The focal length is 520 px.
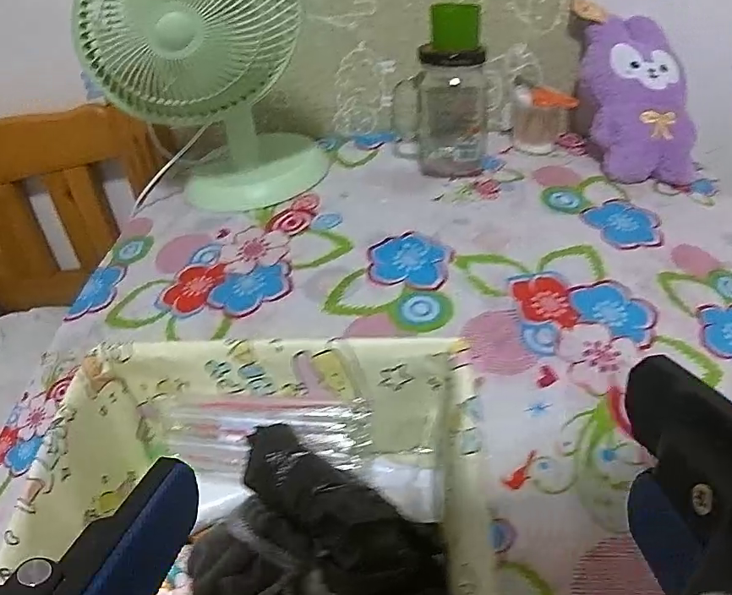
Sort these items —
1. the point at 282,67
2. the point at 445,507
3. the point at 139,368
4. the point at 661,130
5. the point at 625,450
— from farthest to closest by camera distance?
the point at 661,130, the point at 282,67, the point at 625,450, the point at 139,368, the point at 445,507

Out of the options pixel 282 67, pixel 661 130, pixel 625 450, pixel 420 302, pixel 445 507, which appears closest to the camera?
pixel 445 507

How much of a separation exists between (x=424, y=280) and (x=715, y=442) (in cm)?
35.8

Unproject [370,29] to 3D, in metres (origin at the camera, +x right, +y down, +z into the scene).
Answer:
(0.000, -0.335, 0.590)

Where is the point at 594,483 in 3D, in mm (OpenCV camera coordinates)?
(132, 108, 268)

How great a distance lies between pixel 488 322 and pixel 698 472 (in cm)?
31.8

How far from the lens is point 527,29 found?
57.2cm

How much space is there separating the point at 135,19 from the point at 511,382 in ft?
1.38

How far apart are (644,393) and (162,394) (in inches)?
9.41

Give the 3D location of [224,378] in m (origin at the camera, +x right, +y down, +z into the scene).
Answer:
(-0.071, 0.040, 0.250)

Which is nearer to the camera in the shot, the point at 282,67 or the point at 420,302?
the point at 420,302

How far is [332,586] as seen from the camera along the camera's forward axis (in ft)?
0.58

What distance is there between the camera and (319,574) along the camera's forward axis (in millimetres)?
199

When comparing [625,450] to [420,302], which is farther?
[420,302]

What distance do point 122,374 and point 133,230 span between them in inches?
13.28

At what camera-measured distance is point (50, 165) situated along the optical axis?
2.213 feet

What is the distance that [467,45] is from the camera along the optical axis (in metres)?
0.48

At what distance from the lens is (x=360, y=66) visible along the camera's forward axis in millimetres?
621

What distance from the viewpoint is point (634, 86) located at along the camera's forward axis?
1.639 feet

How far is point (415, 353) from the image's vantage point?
23.4cm

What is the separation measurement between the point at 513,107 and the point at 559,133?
101mm

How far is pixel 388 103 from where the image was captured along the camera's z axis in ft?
2.14
